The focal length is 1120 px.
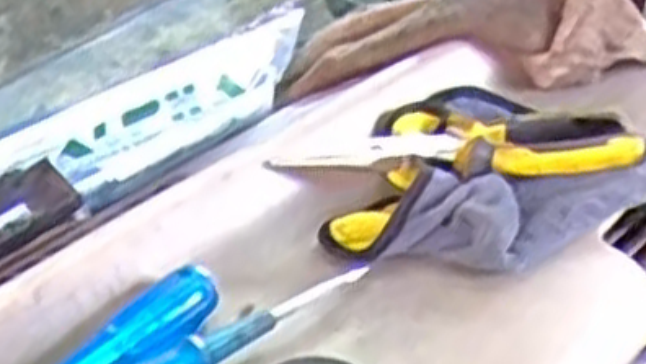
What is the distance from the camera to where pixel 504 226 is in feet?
1.794

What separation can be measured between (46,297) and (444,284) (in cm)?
18.9

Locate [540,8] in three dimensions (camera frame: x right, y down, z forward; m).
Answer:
(0.127, -0.101, 0.652)

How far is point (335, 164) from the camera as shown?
0.595 m

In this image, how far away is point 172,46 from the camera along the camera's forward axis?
84.79 inches

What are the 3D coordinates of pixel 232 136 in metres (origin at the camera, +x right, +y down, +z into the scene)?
(-0.054, -0.027, 0.670)

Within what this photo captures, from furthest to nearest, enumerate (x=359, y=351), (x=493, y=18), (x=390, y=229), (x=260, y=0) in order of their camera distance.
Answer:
(x=260, y=0)
(x=493, y=18)
(x=390, y=229)
(x=359, y=351)

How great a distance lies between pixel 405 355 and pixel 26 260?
21.5 centimetres

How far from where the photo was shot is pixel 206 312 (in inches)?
20.78

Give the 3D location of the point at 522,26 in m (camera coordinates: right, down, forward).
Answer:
(0.117, -0.091, 0.656)

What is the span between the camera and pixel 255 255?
22.57 inches

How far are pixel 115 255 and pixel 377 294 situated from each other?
12.8 cm

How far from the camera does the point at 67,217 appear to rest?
59.8cm

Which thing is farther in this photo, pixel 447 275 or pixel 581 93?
pixel 581 93

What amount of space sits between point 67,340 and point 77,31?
5.760 ft

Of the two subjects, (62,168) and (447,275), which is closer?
(447,275)

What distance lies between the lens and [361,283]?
54.5 centimetres

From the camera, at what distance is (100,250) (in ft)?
1.759

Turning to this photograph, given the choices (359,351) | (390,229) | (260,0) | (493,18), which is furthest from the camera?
(260,0)

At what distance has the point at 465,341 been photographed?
0.513 metres

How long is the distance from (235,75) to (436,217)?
0.525 ft

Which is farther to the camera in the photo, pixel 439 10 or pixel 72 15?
pixel 72 15

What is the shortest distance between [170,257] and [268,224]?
5.6 centimetres
